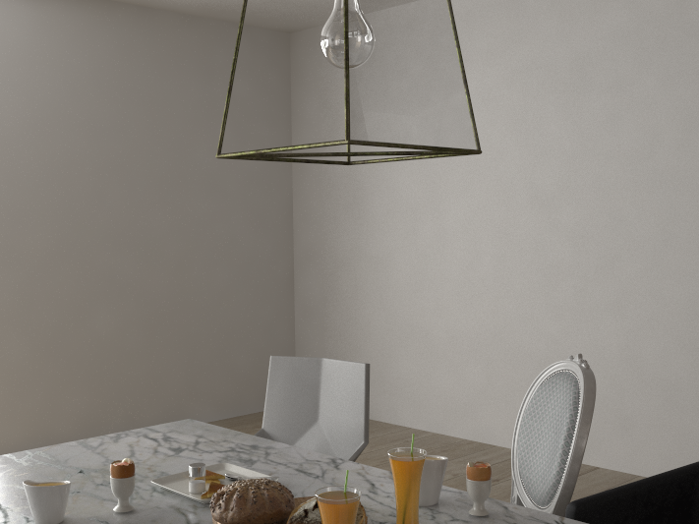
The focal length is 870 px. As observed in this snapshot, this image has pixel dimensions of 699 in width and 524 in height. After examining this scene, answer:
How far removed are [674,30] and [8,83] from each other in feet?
10.2

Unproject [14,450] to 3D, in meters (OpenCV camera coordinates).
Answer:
(-1.68, 0.95, 4.32)

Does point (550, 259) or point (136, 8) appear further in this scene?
point (136, 8)

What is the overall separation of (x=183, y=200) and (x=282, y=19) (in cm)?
122

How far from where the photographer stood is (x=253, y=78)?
535 cm

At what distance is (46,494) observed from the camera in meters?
1.64

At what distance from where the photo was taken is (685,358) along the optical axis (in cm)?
380

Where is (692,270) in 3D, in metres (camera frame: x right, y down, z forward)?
(1.47, 0.04, 3.77)

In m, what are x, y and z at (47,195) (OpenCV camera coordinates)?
(-1.54, -0.34, 4.42)

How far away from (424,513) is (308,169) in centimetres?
393

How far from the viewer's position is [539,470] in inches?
83.6

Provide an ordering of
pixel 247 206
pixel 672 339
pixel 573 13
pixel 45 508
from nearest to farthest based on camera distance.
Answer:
pixel 45 508, pixel 672 339, pixel 573 13, pixel 247 206

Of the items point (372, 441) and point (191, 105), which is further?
point (191, 105)

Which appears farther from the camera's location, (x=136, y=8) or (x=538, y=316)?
(x=136, y=8)

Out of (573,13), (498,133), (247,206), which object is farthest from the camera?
(247,206)

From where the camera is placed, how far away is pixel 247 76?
5314 mm

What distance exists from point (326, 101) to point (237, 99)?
0.54 metres

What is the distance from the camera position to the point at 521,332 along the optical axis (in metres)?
4.40

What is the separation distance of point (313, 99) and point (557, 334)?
2177 millimetres

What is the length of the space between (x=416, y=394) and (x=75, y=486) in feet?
10.4

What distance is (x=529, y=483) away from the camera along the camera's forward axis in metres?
2.17

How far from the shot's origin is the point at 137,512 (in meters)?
1.74

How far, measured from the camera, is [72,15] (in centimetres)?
450
